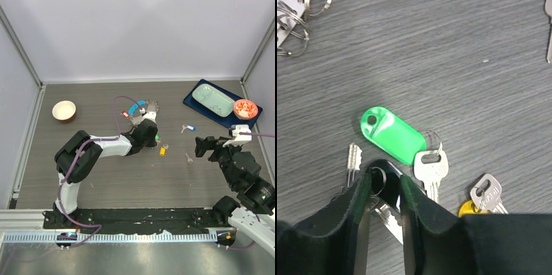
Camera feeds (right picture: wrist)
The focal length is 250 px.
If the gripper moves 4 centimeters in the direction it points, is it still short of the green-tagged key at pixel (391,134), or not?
Nope.
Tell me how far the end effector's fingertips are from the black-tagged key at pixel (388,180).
About 5 millimeters.
